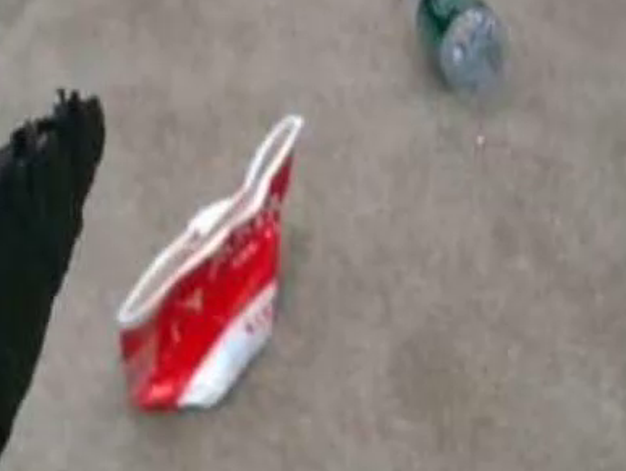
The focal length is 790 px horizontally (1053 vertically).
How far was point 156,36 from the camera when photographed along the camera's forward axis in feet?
2.404

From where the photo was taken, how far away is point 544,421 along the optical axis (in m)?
0.492

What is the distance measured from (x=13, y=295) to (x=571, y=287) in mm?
512

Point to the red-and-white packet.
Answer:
[212,280]

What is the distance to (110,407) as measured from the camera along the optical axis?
49.2 cm

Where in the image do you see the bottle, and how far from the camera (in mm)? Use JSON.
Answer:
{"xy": [453, 21], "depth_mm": 655}

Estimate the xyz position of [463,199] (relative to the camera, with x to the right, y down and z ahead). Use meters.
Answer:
(0.119, -0.022, 0.610)

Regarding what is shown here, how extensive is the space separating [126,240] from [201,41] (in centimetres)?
21.0

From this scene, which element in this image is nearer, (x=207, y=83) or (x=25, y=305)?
(x=25, y=305)

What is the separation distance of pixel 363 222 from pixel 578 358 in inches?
6.75

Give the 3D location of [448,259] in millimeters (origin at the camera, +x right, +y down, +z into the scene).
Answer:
(101, 12, 572)

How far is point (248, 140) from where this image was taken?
0.646 m

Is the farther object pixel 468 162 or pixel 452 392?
pixel 468 162

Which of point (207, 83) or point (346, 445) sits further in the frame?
point (207, 83)

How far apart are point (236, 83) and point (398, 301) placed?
0.235 metres

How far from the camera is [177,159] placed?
63.1 cm

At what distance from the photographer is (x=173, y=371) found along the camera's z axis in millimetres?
488

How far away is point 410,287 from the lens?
0.555 m

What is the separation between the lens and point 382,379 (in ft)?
1.666
